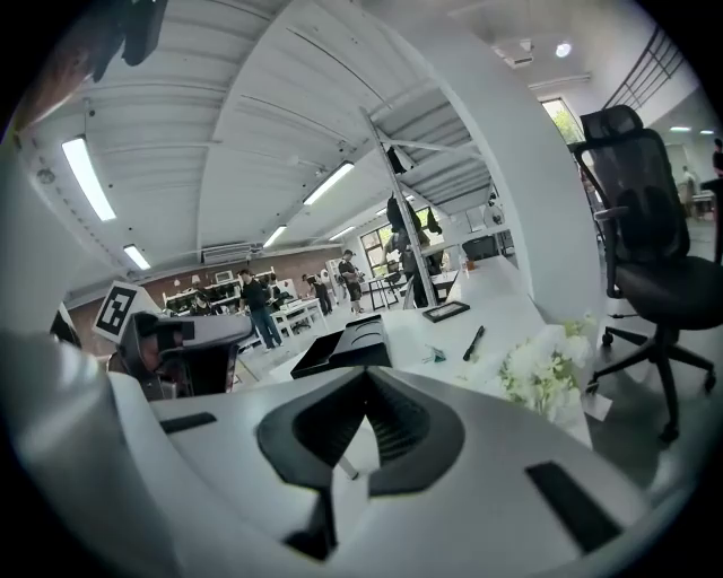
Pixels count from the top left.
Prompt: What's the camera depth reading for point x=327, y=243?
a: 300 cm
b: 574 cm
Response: b

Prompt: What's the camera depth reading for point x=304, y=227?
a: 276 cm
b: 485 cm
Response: b

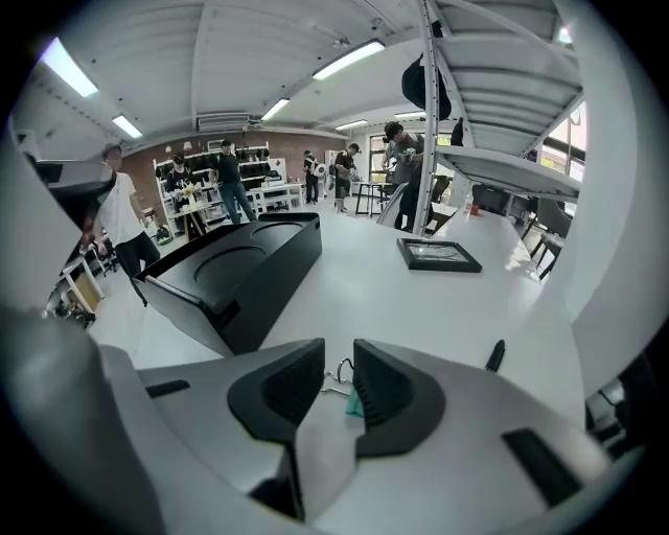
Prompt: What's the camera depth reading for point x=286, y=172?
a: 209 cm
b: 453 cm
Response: b

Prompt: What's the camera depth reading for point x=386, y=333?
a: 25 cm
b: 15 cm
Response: b

